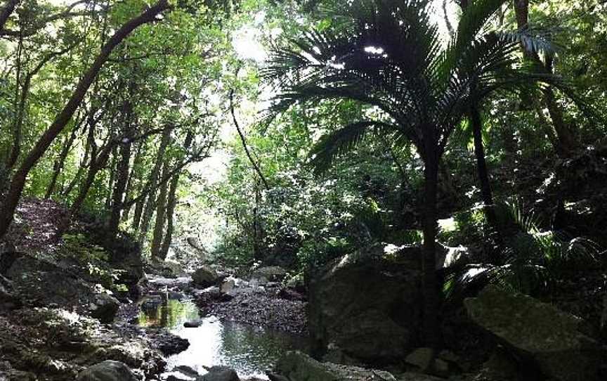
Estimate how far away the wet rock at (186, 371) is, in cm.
698.4
